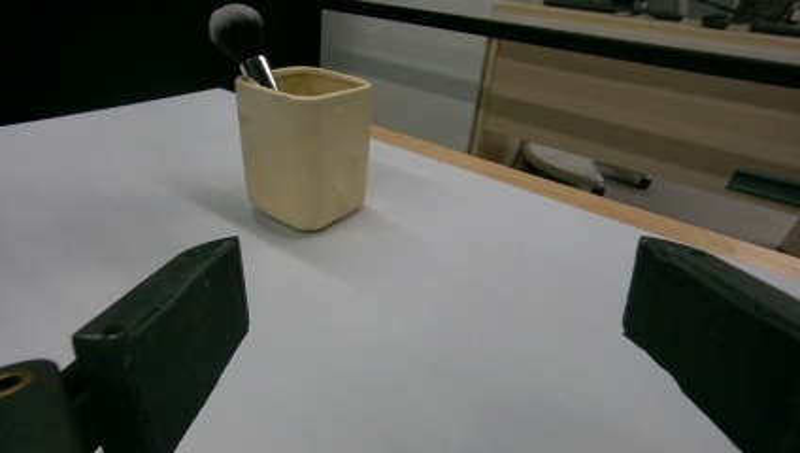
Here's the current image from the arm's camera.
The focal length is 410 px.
Q1. What's the grasp width for the cream square ceramic cup? Reply in plain English.
A1. Side to side, the width of the cream square ceramic cup is about 0.096m.

Q2. Compute the depth of the cream square ceramic cup in camera coordinates. Reply in plain English.
A2. Along the camera's viewing axis, the cream square ceramic cup is 0.273m out.

Q3. The makeup brush at <234, 23> and the cream square ceramic cup at <304, 121>: distance? Reply in plain English.
A3. The vector from the makeup brush at <234, 23> to the cream square ceramic cup at <304, 121> has a length of 0.085m.

Q4. What's the camera's distance to the makeup brush? Reply in plain English.
A4. The distance from the camera to the makeup brush comes out to 0.279m.

